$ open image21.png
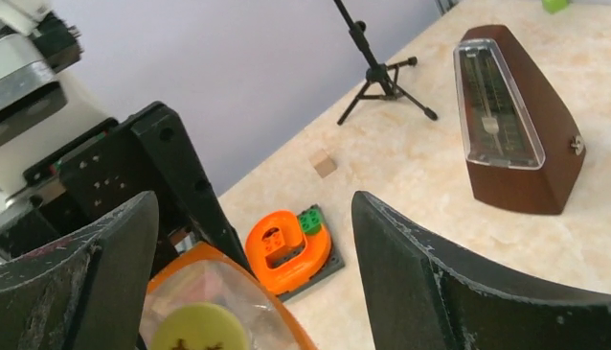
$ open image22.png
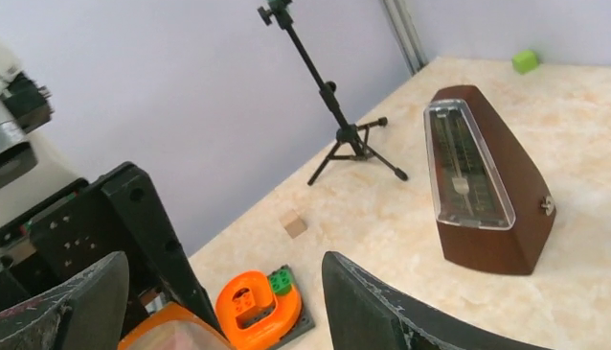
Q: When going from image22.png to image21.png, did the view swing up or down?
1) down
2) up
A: 1)
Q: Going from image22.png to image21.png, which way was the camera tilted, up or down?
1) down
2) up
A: 1)
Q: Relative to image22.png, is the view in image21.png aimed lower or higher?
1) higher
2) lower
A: 2)
